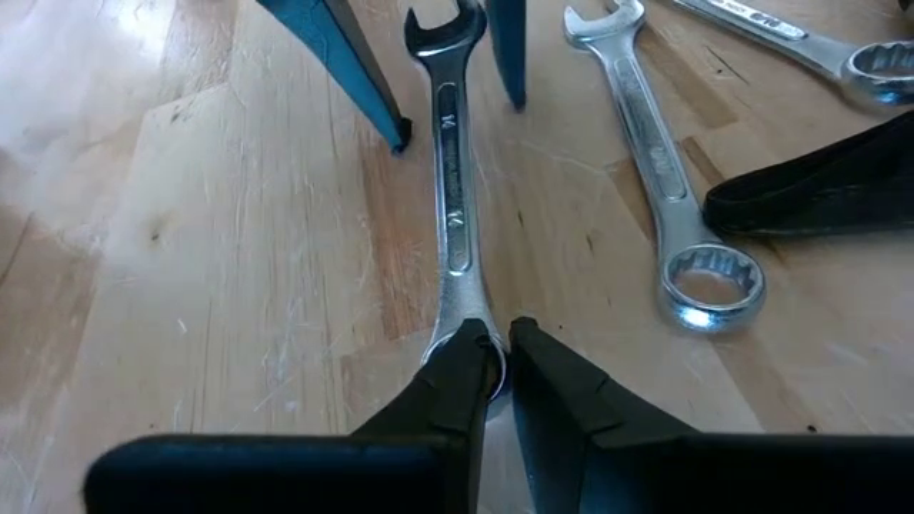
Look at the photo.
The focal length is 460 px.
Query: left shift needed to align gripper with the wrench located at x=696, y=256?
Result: nope
